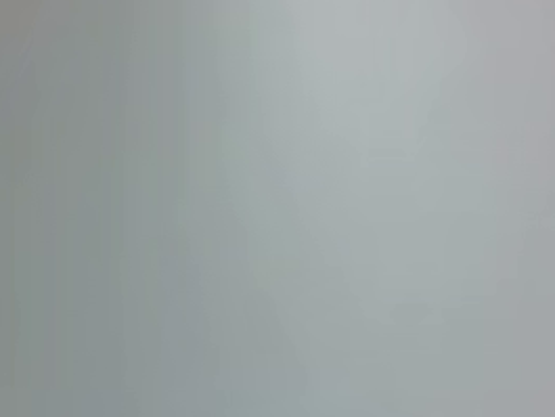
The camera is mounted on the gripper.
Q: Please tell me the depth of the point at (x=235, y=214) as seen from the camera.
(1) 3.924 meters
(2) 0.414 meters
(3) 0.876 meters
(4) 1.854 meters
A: (2) 0.414 meters
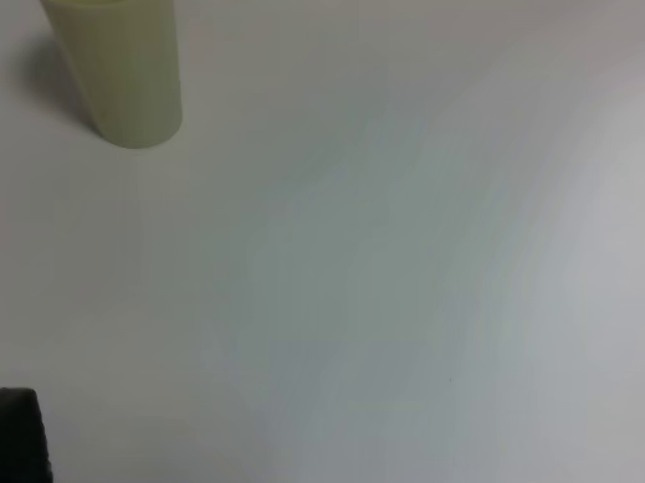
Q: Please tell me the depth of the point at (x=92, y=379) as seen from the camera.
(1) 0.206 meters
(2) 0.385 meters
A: (2) 0.385 meters
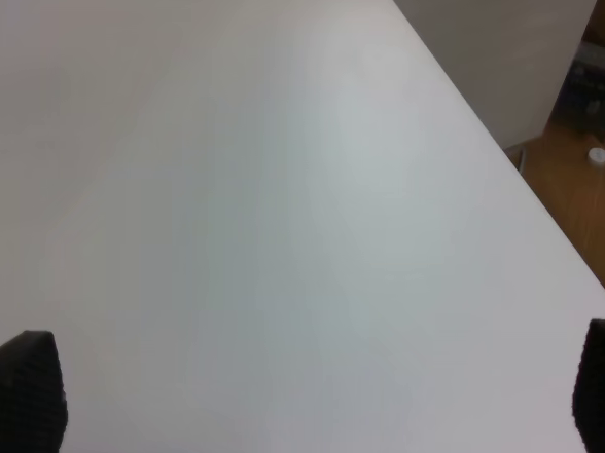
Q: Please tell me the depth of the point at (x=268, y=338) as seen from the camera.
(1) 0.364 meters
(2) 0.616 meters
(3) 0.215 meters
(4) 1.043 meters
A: (1) 0.364 meters
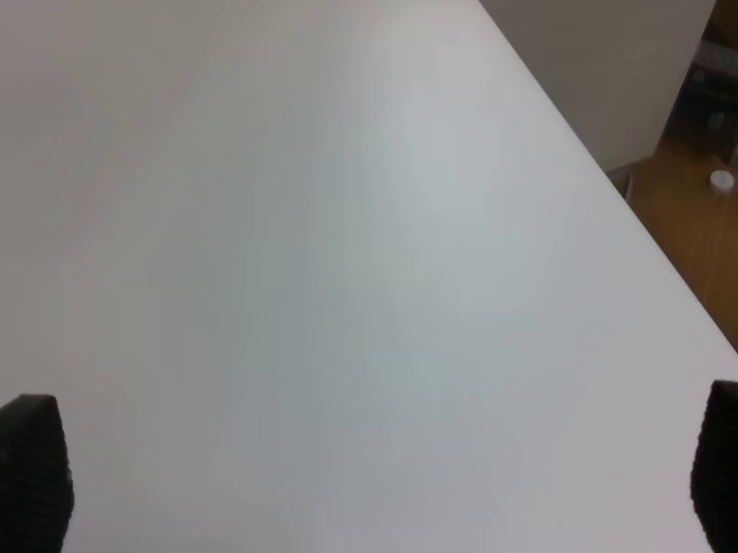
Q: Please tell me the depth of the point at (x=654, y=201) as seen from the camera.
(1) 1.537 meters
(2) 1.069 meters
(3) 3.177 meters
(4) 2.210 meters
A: (1) 1.537 meters
